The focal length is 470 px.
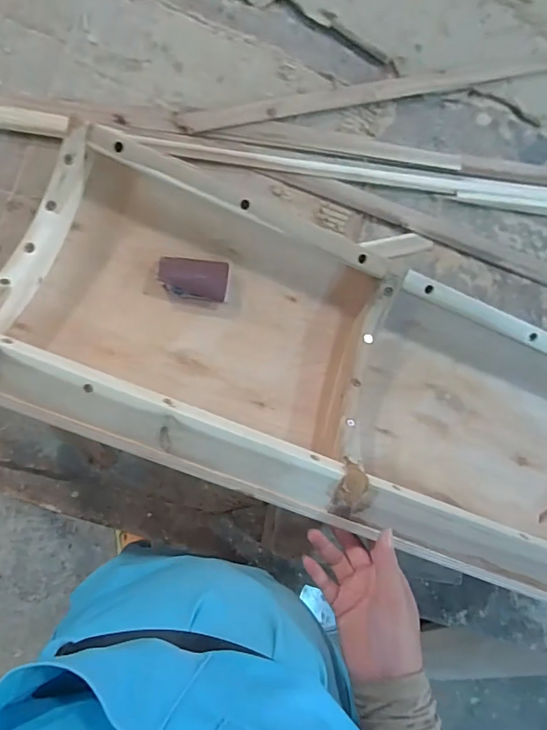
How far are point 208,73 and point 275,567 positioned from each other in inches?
22.17

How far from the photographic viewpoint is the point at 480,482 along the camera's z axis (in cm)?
54.2

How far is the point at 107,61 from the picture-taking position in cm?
55.7

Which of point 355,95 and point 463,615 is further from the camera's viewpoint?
point 355,95

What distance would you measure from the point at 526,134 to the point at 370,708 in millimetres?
695

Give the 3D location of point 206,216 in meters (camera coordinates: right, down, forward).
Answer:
(-0.076, -0.155, 0.536)

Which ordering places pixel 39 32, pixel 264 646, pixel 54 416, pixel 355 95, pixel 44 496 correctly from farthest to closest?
pixel 355 95, pixel 39 32, pixel 44 496, pixel 54 416, pixel 264 646

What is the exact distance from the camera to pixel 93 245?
503mm

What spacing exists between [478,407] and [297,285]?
10.33 inches

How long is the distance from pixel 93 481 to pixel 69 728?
0.301 metres

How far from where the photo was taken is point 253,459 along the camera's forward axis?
1.282 ft

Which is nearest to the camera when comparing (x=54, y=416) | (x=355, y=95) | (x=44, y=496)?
(x=54, y=416)

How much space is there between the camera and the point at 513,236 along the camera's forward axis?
653mm

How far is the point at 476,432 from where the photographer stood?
0.573 meters

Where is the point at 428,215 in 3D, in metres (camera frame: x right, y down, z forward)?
(0.184, -0.173, 0.622)

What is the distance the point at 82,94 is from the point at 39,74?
4.8cm

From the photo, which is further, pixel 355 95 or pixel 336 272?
pixel 355 95

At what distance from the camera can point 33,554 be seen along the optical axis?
1.151 metres

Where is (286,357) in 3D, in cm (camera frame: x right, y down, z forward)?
(1.2, -0.2, 53.5)

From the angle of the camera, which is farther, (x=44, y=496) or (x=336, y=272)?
(x=336, y=272)

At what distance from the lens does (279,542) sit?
45.1 cm

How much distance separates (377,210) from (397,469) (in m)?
0.312

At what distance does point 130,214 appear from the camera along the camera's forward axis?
518 mm
